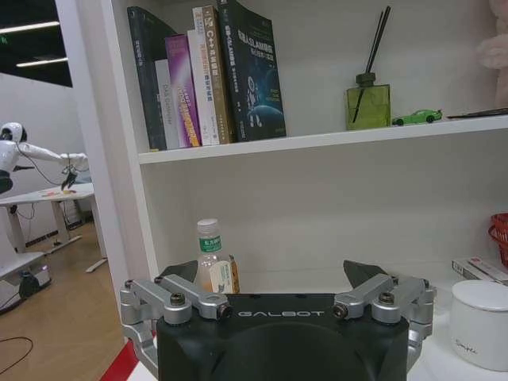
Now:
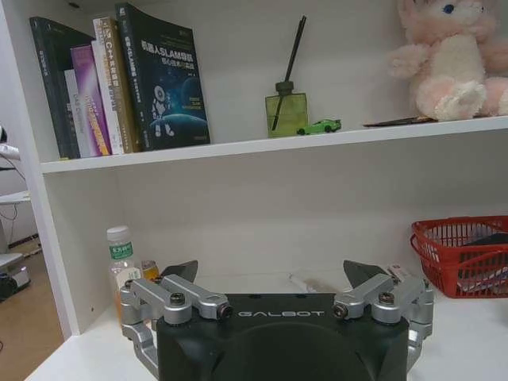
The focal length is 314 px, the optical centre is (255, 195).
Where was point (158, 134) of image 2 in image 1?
[252, 125]
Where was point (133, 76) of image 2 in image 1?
[232, 65]
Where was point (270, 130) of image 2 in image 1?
[349, 122]
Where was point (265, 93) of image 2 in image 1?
[343, 85]
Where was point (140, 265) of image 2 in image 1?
[229, 259]
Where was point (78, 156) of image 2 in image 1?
[166, 148]
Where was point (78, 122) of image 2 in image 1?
[166, 113]
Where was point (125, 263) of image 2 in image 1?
[215, 257]
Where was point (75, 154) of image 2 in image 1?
[162, 145]
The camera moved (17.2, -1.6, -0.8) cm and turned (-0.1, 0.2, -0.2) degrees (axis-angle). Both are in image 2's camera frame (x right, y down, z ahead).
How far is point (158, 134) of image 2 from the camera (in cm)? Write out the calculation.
Match in image 1: (252, 125)
Lens distortion: small
With the camera's turn undone = (252, 125) rotated by (0.1, -0.2, 0.2) degrees = (251, 124)
Parallax in x = 251 - 158 = 93 px
Pixels from centre = 251 - 255 = -4 px
Depth = (focal length × move right - pixels from centre × move ahead) / parallax = (314 × 17.2 - (-4) × (-0.8)) / 93 = (5400.8 - 3.2) / 93 = 5397.6 / 93 = 58.0 cm
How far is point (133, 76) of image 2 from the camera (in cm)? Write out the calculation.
Match in image 1: (232, 65)
Lens distortion: small
With the camera's turn undone = (232, 65) rotated by (0.1, -0.2, 0.2) degrees = (231, 64)
Parallax in x = 231 - 133 = 98 px
Pixels from centre = 231 - 255 = -24 px
Depth = (focal length × move right - pixels from centre × move ahead) / parallax = (314 × 17.2 - (-24) × (-0.8)) / 98 = (5400.8 - 19.2) / 98 = 5381.6 / 98 = 54.9 cm
